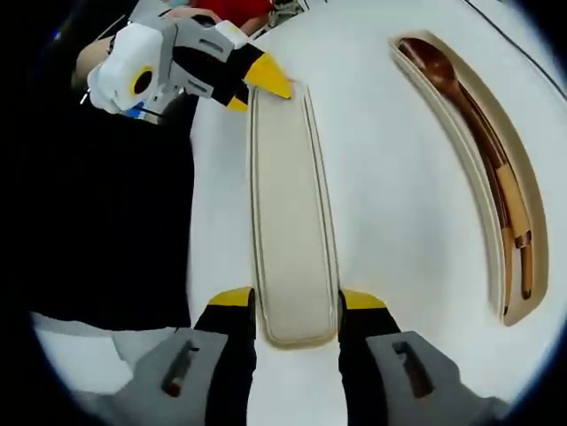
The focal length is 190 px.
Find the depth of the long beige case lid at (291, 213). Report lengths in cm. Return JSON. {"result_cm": 13.0}
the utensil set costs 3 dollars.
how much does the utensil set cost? it costs 3 dollars.
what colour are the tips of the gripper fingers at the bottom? the fingertips are yellow.
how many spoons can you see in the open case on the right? there's one spoon in the case.
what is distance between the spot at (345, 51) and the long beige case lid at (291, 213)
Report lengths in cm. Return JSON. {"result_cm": 18.3}
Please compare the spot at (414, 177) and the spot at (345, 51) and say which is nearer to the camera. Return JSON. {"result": "spot at (414, 177)"}
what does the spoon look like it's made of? it looks like it's made of dark wood.
